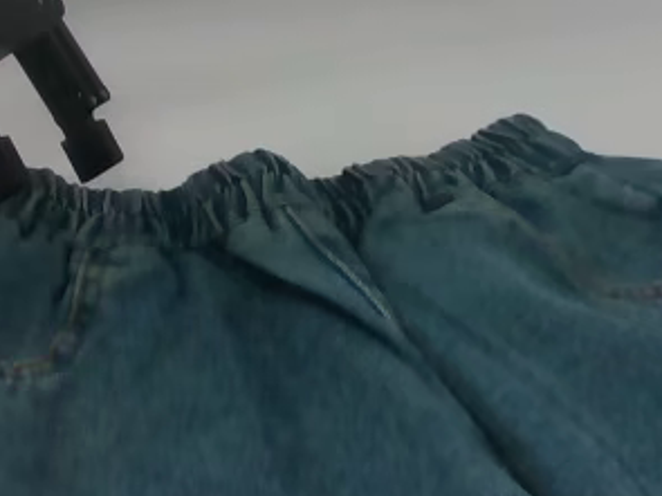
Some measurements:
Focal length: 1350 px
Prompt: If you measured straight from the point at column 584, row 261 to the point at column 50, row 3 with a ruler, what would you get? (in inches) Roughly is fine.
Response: 9 in.

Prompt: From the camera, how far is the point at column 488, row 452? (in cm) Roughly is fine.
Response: 41 cm.

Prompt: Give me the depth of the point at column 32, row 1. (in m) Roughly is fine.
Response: 0.49 m.

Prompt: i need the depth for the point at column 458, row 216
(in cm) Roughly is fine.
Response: 52 cm.

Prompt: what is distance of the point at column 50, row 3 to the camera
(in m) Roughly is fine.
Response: 0.50 m.

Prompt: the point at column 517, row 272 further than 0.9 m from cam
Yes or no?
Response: No.

